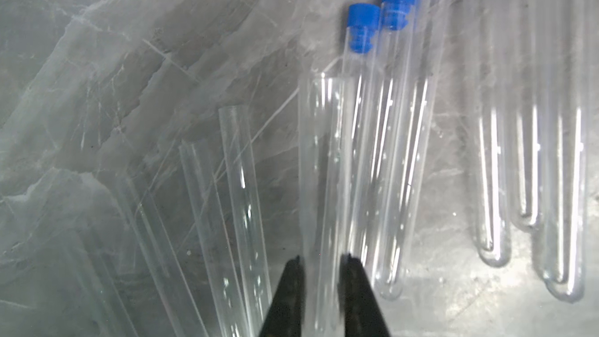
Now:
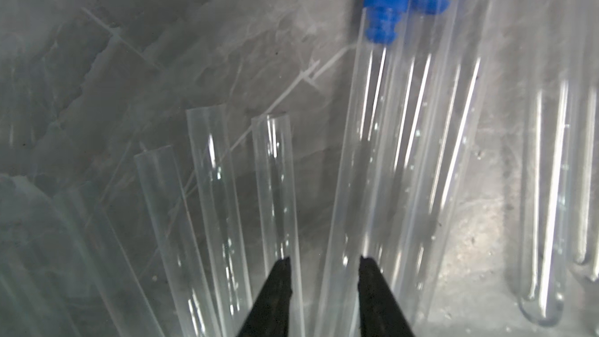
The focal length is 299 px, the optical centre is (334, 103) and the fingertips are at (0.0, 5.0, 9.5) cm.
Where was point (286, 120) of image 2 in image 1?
[293, 116]
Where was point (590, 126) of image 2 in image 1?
[519, 107]
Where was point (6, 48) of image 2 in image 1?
[85, 73]
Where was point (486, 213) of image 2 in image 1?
[449, 180]
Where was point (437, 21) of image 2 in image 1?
[400, 35]
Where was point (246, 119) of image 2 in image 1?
[263, 117]
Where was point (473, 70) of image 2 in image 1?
[429, 69]
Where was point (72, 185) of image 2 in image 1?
[127, 178]
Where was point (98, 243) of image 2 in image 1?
[144, 226]
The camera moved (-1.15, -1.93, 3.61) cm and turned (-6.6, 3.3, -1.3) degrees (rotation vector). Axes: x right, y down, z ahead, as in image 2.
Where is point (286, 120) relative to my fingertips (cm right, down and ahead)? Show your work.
Same point in image 1: (293, 116)
Lens distortion: small
Corrected for the turn = (293, 116) rotated by (6.6, -3.3, 1.3) degrees = (275, 80)
Parallax in y = 80 - 120 = -40 px
Pixels from centre = 80 - 103 = -23 px
Depth = (focal length × move down - pixels from centre × move ahead) / parallax = (299 × (-1.93) - (-23) × 3.61) / (-40) = (-577.07 - (-83.03)) / (-40) = -494.04 / (-40) = 12.4 cm
Right of the camera = (x - centre x) × depth / focal length = (286 - 334) × 12.4 / 299 = -2.0 cm
Down from the camera = (y - centre y) × depth / focal length = (120 - 103) × 12.4 / 299 = 0.7 cm
From the fingertips = (right, down, depth) - fingertips = (-2.0, 0.7, 12.4) - (0.0, 5.0, 9.5) = (-2.0, -4.3, 2.9) cm
Would the fingertips close on that exact spot? no
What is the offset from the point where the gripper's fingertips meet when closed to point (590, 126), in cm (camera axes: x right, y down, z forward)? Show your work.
Same point in image 1: (519, 107)
Lens distortion: small
Corrected for the turn = (519, 107) rotated by (6.6, -3.3, 1.3) degrees = (497, 77)
Parallax in x = 497 - 590 = -93 px
Pixels from centre = 497 - 334 = 163 px
Depth = (focal length × move right - pixels from centre × move ahead) / parallax = (299 × (-1.15) - 163 × 3.61) / (-93) = (-343.85 - 588.43) / (-93) = -932.28 / (-93) = 10.0 cm
Right of the camera = (x - centre x) × depth / focal length = (590 - 334) × 10.0 / 299 = 8.6 cm
Down from the camera = (y - centre y) × depth / focal length = (126 - 103) × 10.0 / 299 = 0.8 cm
From the fingertips = (right, down, depth) - fingertips = (8.6, 0.8, 10.0) - (0.0, 5.0, 9.5) = (8.6, -4.2, 0.5) cm
Would the fingertips close on that exact spot? no
